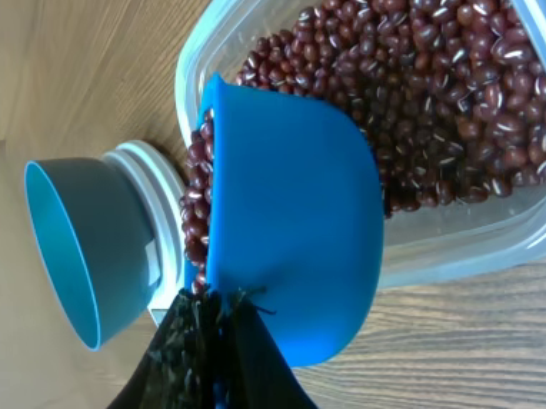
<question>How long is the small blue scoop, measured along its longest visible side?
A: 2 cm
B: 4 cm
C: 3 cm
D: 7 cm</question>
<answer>D</answer>
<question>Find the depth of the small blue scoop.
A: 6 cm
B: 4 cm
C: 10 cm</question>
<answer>C</answer>
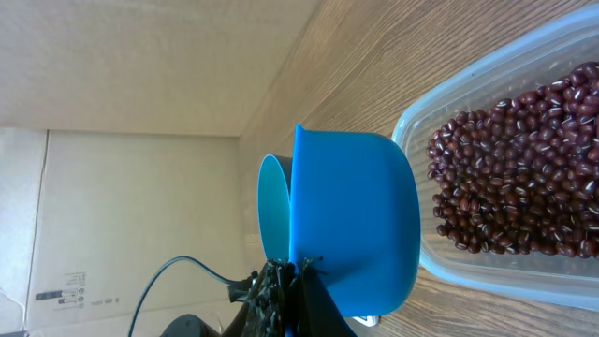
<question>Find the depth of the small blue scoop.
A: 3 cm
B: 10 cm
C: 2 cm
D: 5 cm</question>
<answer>B</answer>
